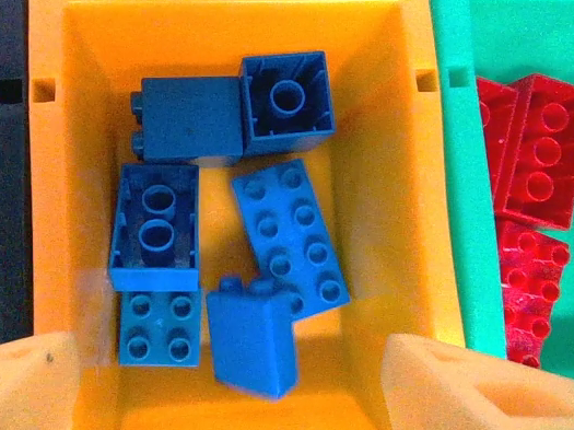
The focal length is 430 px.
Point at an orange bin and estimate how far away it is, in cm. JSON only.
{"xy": [107, 32], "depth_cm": 13.7}
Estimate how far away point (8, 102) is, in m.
0.12
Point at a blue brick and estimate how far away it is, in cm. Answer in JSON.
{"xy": [153, 258], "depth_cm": 16.0}
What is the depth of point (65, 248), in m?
0.12
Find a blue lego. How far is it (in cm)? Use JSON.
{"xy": [287, 231], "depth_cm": 17.8}
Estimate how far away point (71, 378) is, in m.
0.09
